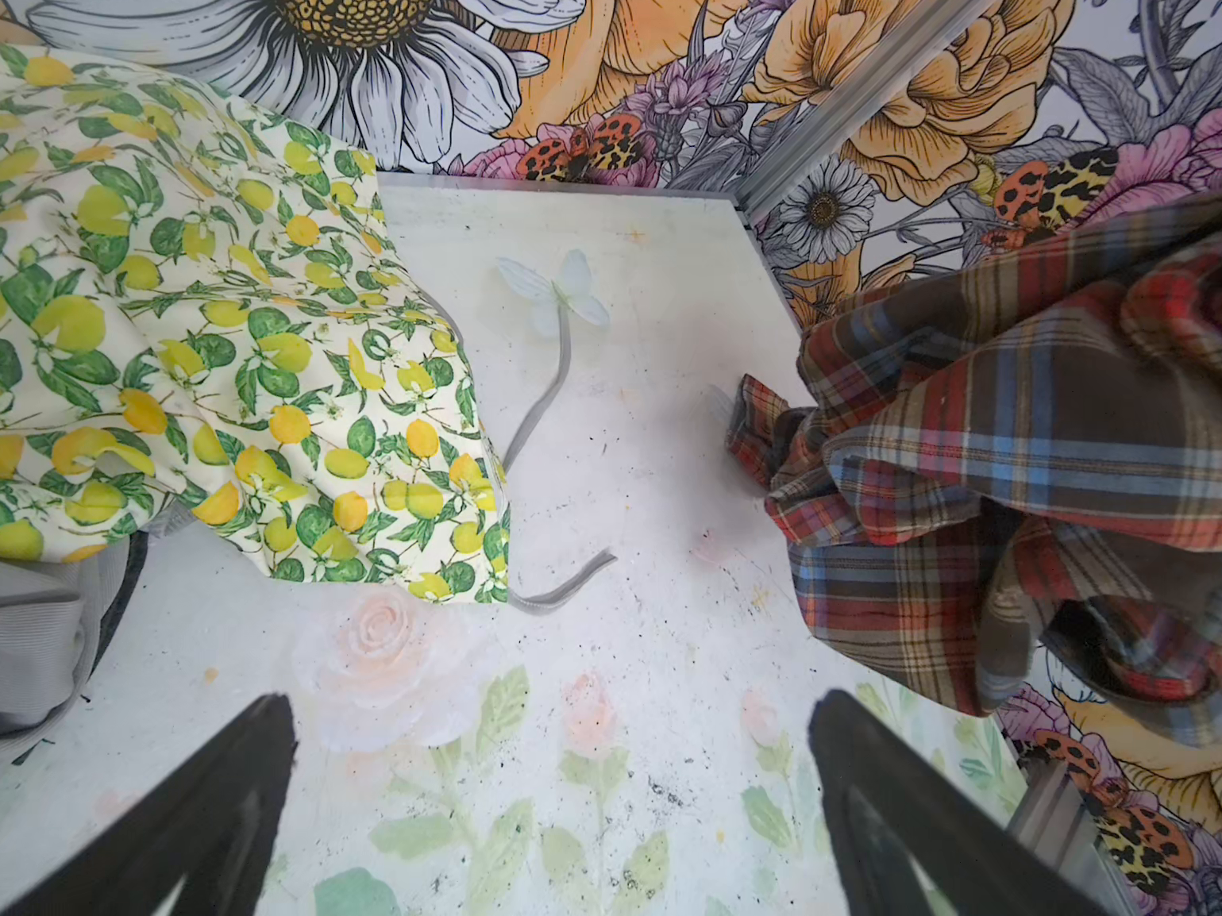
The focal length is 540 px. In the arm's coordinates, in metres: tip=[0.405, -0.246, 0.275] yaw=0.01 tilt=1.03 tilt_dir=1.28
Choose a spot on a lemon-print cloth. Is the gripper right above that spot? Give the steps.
Lemon-print cloth: pixel (37, 371)
Spot straight below the gripper: (344, 731)
Offset right in the image ≈ -0.152 m
Offset up in the image ≈ 0.123 m
Image right, in the arm's axes = (cos(yaw), sin(yaw)) = (cos(0.01), sin(0.01)) = (1.000, 0.010)
Image up, in the arm's axes = (-sin(yaw), cos(yaw)) = (-0.010, 1.000)
Move = offset right * image right + offset up * image up = -0.152 * (1.000, 0.010) + 0.123 * (-0.010, 1.000) = (-0.153, 0.121) m
New position = tip + move = (0.405, -0.246) + (-0.153, 0.121) = (0.252, -0.125) m
Distance to move = sqrt((-0.153)^2 + 0.121^2) = 0.195 m
Lined up (within 0.02 m)? 0.195 >= 0.02, so no
